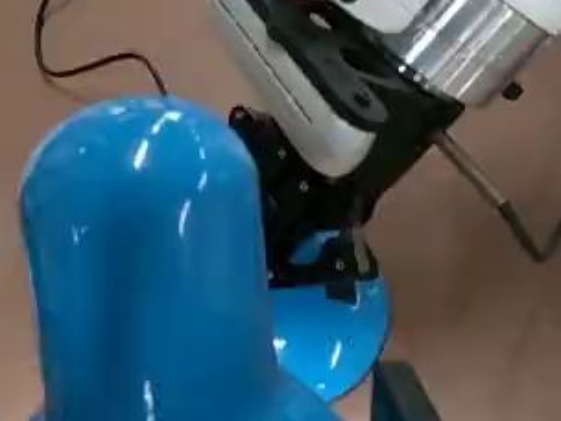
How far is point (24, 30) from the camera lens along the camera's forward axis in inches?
22.94

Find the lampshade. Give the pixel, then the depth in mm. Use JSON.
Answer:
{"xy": [159, 294], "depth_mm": 134}

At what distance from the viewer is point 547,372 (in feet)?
1.55

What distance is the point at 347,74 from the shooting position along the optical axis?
0.940 feet

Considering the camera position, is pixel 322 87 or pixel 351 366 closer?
pixel 322 87

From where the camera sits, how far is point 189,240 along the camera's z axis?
13.5 cm

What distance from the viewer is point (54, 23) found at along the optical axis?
0.59m

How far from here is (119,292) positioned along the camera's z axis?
134mm

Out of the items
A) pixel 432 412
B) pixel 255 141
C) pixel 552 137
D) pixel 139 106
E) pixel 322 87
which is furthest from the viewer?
pixel 552 137

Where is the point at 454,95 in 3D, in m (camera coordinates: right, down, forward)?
(0.078, -0.053, 0.329)

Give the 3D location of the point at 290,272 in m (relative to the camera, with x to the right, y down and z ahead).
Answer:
(0.005, 0.034, 0.413)

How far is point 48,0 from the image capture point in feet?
1.96

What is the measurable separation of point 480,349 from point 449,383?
31 millimetres

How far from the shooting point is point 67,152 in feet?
0.44

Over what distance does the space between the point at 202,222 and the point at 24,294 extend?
384mm

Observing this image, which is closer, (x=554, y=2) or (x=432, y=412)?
(x=432, y=412)

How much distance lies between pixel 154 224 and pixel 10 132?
451mm

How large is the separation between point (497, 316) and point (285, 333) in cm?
14.0
